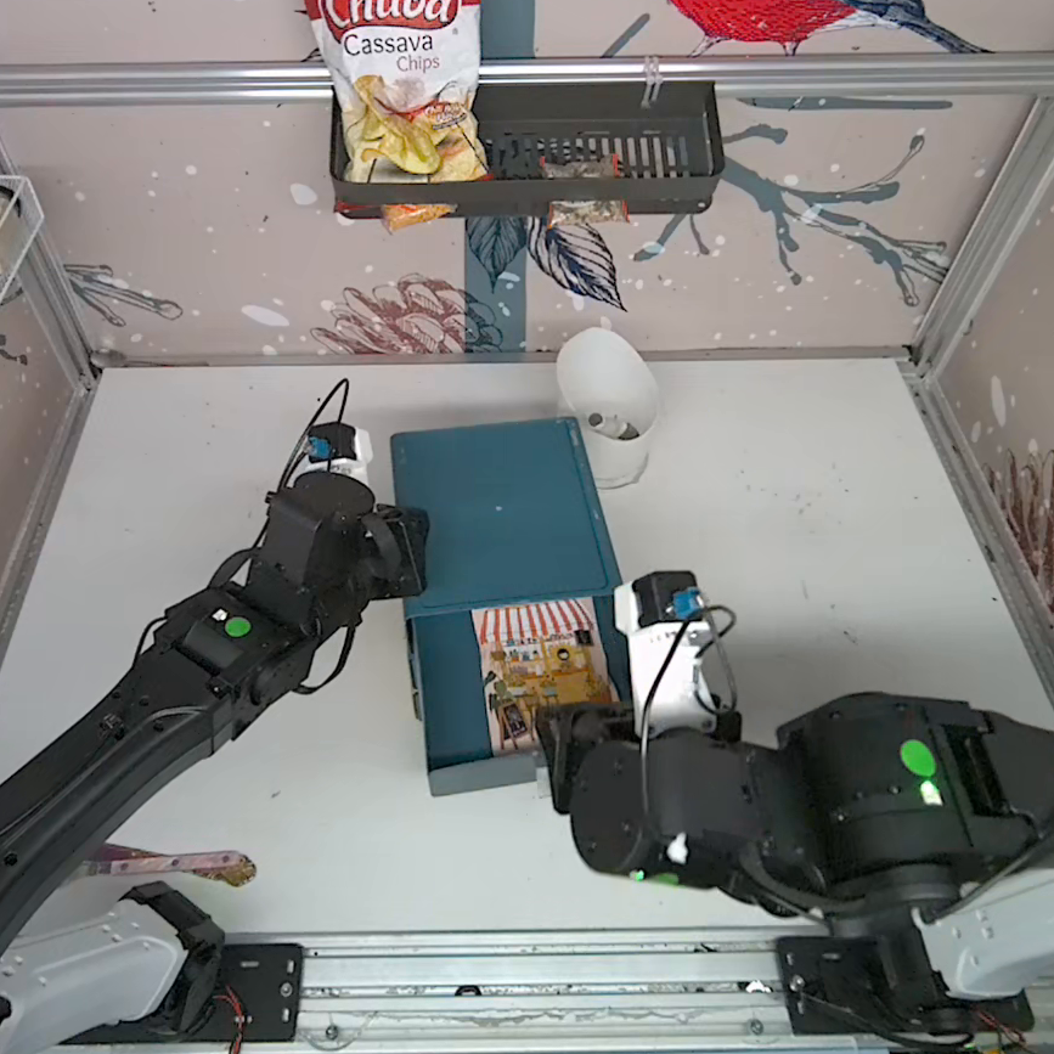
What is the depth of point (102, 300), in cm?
120.1
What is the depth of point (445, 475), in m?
0.822
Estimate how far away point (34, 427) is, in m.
1.175
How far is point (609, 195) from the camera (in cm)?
91.9
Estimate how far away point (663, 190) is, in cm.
93.4
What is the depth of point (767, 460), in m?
1.107
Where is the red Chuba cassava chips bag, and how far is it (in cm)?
(398, 4), 82.2 cm
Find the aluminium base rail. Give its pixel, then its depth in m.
(665, 976), 0.757 m
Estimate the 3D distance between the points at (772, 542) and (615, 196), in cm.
46.4
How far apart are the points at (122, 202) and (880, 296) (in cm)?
101.3
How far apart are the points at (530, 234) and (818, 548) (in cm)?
53.3
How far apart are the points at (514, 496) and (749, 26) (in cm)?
57.4
